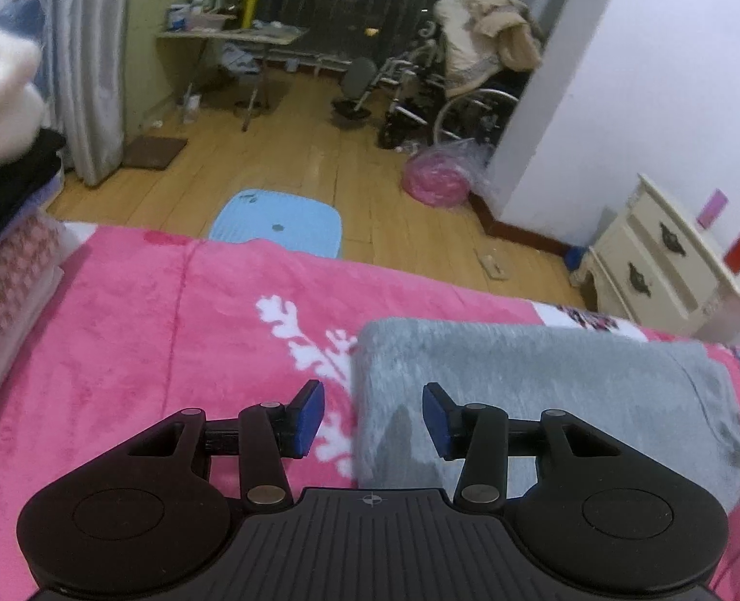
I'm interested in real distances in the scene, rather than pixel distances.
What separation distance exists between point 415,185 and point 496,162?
34.6 cm

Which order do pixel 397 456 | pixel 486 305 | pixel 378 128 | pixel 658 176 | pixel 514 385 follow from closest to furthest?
pixel 397 456 < pixel 514 385 < pixel 486 305 < pixel 658 176 < pixel 378 128

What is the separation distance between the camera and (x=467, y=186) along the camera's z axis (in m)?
1.340

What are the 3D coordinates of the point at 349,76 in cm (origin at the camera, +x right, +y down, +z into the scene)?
(-9.8, -103.7, 145.2)

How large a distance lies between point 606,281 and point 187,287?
4.308 ft

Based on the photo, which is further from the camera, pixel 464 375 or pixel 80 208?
pixel 80 208

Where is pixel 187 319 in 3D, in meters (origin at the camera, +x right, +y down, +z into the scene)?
(-0.114, 0.012, 0.206)

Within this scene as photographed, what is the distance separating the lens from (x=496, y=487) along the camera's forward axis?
6.2 centimetres

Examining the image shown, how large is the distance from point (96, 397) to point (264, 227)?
52.3 centimetres

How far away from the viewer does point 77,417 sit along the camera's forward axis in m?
0.146

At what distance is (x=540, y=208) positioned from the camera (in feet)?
4.112

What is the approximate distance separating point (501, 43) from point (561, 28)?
0.797ft

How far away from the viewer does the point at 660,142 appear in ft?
3.125

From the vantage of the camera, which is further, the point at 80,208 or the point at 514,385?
the point at 80,208

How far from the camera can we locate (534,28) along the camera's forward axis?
101.7 cm

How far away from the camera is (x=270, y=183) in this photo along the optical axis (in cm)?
119.4

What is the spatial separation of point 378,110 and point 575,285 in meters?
1.297

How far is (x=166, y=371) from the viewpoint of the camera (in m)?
0.182

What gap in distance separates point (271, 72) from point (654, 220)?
2416mm

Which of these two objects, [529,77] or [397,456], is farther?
[529,77]

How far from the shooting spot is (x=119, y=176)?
3.358ft

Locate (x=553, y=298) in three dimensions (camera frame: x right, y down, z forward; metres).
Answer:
(0.669, -0.009, 1.207)

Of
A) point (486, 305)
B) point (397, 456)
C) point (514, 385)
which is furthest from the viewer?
point (486, 305)
